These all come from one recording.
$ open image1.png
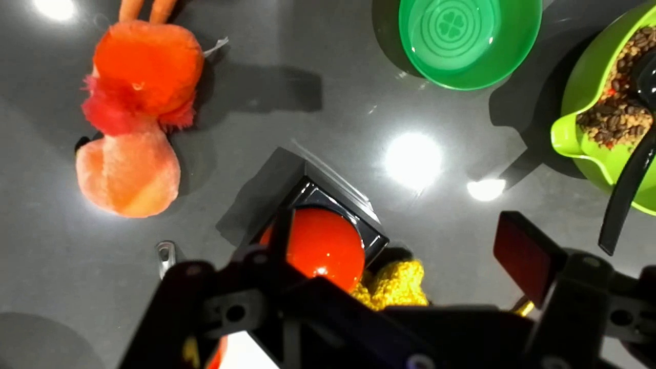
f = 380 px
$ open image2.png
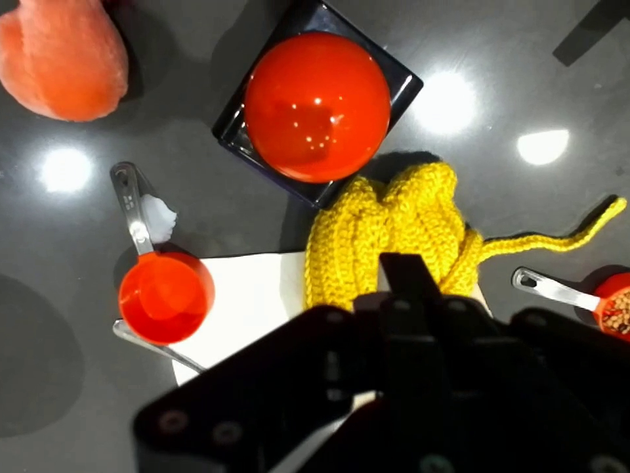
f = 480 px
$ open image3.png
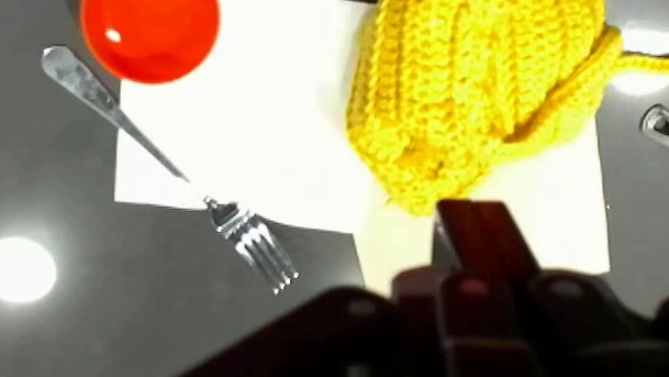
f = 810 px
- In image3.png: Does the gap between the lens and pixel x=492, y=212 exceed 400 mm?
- No
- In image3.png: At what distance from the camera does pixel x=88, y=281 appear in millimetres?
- 536 mm
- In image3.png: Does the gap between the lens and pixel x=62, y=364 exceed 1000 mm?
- No
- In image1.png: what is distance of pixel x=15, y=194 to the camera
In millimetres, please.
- 376 mm
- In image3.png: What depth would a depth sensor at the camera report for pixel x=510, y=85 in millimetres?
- 441 mm
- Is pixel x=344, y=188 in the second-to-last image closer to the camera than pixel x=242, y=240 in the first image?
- Yes
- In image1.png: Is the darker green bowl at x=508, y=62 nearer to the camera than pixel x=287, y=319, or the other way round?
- Pixel x=287, y=319
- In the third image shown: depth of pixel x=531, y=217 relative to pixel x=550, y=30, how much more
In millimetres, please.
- 94 mm
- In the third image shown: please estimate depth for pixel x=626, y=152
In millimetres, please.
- 511 mm
